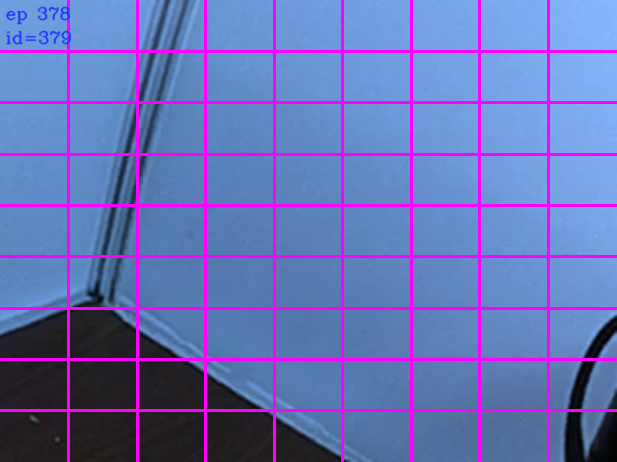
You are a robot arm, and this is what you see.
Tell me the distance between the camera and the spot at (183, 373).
I'd estimate 0.850 m.

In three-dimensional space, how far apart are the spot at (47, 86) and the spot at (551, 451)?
Close to 0.641 m.

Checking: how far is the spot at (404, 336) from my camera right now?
Depth: 0.805 m.

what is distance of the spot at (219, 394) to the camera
Somewhere near 0.837 m.

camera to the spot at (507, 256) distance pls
Looks like 0.736 m.

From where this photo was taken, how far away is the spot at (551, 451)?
Looks like 0.742 m.

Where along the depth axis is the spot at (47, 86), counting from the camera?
0.767 m.

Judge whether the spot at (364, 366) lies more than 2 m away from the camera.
No.

